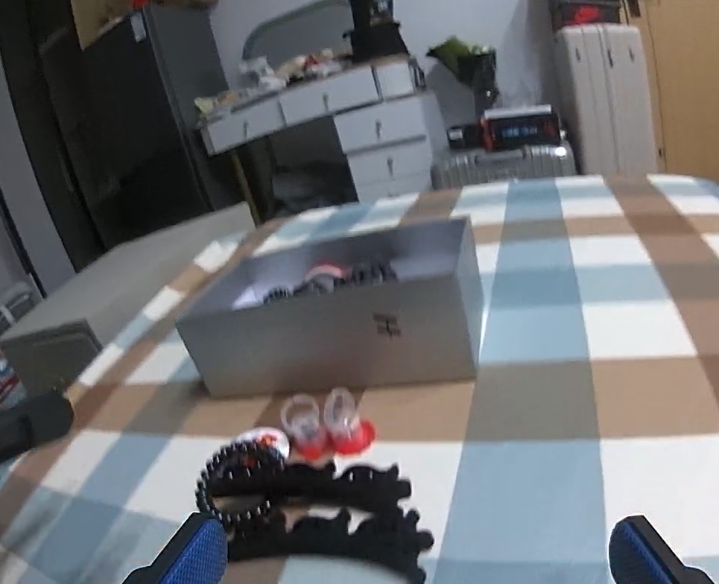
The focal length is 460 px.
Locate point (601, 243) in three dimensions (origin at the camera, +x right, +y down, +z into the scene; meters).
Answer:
(0.203, -0.049, 0.353)

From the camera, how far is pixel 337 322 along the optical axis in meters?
0.244

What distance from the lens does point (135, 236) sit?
2.277 meters

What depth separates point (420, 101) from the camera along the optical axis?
5.262 feet

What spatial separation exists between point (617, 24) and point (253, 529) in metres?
1.805

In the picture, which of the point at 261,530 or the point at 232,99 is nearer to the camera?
the point at 261,530

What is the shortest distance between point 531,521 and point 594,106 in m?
1.573

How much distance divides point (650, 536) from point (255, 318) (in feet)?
0.731

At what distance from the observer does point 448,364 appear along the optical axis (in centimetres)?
23.7

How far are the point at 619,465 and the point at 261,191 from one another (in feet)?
7.302

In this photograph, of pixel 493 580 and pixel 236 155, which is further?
pixel 236 155

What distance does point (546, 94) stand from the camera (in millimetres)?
1807

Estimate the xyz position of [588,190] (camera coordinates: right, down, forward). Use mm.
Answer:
(268, -134, 499)

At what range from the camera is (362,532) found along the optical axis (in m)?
0.158

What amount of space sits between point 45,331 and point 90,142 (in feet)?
6.648

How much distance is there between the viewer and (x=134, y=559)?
0.186 metres

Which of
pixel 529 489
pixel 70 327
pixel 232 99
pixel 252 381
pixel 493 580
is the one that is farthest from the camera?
pixel 232 99

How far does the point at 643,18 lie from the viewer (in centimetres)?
148.5

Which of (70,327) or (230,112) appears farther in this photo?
(230,112)

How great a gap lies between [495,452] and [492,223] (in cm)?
31.8

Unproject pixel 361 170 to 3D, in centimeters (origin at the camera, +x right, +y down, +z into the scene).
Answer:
(0.0, -48.1, 178.1)

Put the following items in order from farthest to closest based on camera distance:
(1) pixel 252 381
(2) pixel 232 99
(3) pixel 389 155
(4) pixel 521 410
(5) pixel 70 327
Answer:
(2) pixel 232 99 → (3) pixel 389 155 → (5) pixel 70 327 → (1) pixel 252 381 → (4) pixel 521 410

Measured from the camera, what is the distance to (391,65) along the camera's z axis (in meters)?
1.573
